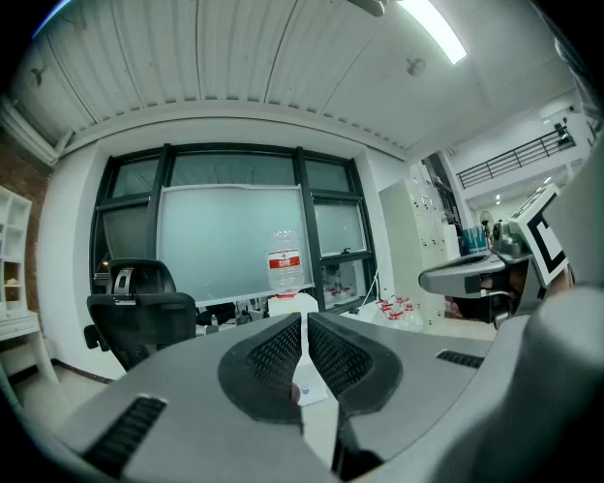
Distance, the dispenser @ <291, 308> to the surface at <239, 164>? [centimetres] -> 168.0
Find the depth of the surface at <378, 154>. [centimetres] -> 199.5
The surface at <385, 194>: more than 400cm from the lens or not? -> no
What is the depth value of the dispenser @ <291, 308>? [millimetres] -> 800
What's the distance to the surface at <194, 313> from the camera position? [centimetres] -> 46.1
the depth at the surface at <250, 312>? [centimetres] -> 146.6
